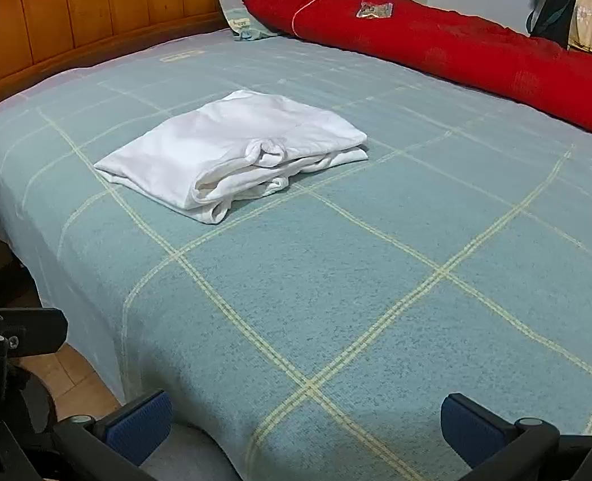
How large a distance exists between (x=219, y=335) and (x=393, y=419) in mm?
103

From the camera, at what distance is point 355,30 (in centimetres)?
84.2

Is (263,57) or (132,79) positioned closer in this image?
(132,79)

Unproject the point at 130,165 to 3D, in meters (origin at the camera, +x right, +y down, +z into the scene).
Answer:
(-0.145, -0.069, 0.346)

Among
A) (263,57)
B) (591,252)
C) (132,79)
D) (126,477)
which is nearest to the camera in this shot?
(126,477)

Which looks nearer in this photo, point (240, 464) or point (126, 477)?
point (126, 477)

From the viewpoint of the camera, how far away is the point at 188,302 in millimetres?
239

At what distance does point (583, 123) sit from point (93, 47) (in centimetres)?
101.7

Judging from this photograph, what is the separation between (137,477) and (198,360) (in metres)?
0.157

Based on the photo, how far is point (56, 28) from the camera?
0.738 m

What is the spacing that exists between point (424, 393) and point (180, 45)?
37.82 inches

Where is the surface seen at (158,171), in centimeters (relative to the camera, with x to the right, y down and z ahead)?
(-11.4, -5.9, 33.3)

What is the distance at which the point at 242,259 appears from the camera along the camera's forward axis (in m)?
0.260

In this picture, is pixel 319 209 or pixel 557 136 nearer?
pixel 319 209

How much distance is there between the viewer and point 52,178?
0.381 metres

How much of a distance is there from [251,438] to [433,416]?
88mm

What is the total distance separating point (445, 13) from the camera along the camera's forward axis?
2.800 feet

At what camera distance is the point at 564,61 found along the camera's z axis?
2.060ft

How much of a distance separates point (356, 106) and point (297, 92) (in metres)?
0.096

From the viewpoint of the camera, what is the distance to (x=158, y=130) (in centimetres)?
38.8

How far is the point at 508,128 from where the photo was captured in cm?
52.2

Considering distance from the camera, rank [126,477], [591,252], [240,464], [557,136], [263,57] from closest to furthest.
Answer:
[126,477] → [240,464] → [591,252] → [557,136] → [263,57]

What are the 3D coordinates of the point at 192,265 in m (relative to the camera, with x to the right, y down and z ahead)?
(-0.065, 0.015, 0.259)
